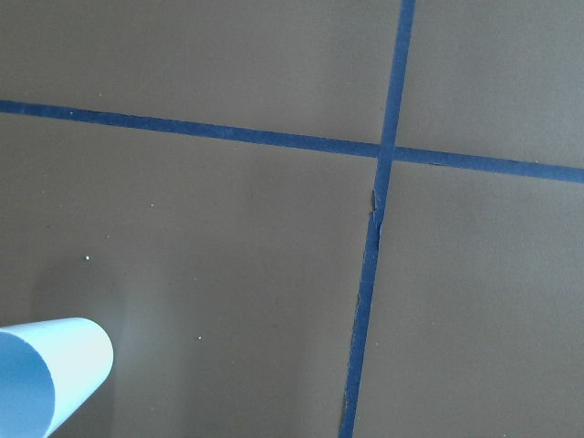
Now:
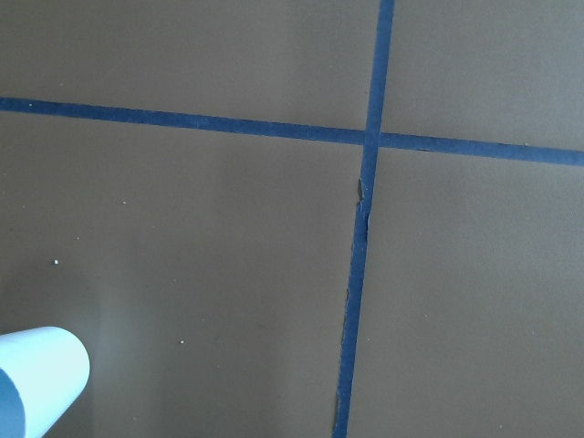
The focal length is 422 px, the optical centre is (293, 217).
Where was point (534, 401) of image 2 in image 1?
[538, 412]
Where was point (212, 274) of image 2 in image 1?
[230, 275]
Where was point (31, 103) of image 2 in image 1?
[72, 111]
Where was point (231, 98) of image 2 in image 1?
[254, 110]
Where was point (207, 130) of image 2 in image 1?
[231, 140]
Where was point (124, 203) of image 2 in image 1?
[152, 205]
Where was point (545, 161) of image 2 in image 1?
[554, 179]
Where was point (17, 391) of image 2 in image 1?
[49, 373]
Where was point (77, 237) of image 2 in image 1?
[107, 235]
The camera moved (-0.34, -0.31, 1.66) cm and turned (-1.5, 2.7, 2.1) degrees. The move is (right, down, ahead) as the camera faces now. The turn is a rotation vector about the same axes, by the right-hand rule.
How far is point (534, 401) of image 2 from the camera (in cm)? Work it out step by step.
Match in image 1: (538, 412)
Lens distortion: small
Corrected for the turn = (538, 412) rotated by (1.5, -2.7, -2.1) degrees = (516, 386)
Parallax in x = 516 - 534 = -18 px
Pixels from centre = 516 - 293 = 223 px
Depth = (focal length * move right - pixels from centre * move ahead) / parallax = (422 * (-0.34) - 223 * 1.66) / (-18) = (-143.48 - 370.18) / (-18) = -513.66 / (-18) = 28.5 cm
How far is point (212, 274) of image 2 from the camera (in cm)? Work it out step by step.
Match in image 1: (230, 275)
Lens distortion: small
Corrected for the turn = (230, 275) rotated by (1.5, -2.7, -2.1) degrees = (212, 267)
Parallax in y = 267 - 274 = -7 px, too small to triangulate
Depth: about 29.8 cm
